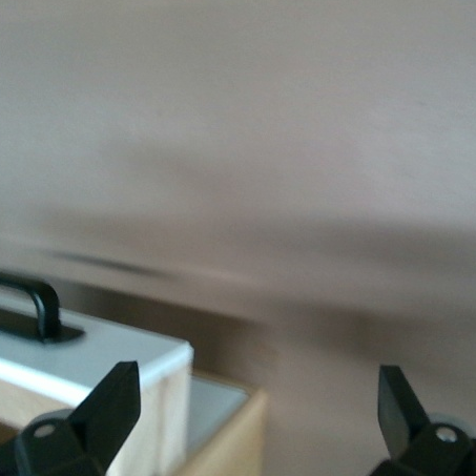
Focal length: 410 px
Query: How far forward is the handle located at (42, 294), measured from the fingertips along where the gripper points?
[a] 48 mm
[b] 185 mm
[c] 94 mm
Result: [c] 94 mm
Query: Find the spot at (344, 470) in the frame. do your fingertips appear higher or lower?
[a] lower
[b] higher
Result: [b] higher
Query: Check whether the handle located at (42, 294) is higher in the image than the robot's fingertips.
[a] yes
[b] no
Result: [a] yes
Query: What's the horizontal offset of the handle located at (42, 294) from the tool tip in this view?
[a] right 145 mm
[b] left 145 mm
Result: [b] left 145 mm
